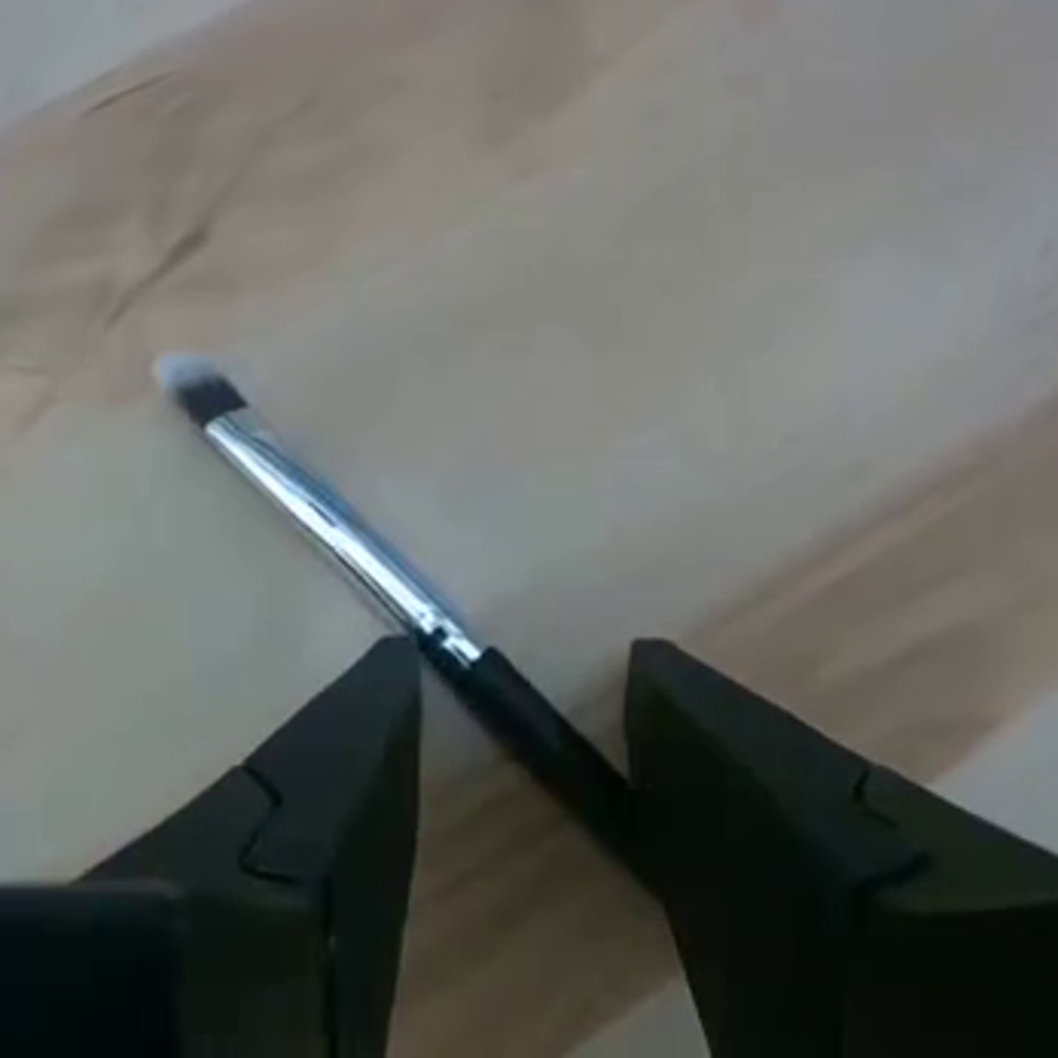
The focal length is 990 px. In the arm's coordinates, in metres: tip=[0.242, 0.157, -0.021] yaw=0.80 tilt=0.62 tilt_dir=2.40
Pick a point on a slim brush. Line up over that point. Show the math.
Slim brush: at (343, 541)
Where the gripper would land: (530, 690)
Offset right in the image: about -0.020 m
Offset up in the image: about 0.014 m
Image right, in the arm's axes = (cos(yaw), sin(yaw)) = (cos(0.80), sin(0.80)) = (0.697, 0.717)
Image up, in the arm's axes = (-sin(yaw), cos(yaw)) = (-0.717, 0.697)
Move = offset right * image right + offset up * image up = -0.020 * (0.697, 0.717) + 0.014 * (-0.717, 0.697) = (-0.024, -0.005) m
Goal = tip + move = (0.242, 0.157) + (-0.024, -0.005) = (0.218, 0.152) m
Length of the move = sqrt((-0.024)^2 + (-0.005)^2) = 0.025 m
Lined up to begin with (within 0.02 m)? 0.025 >= 0.02, so no
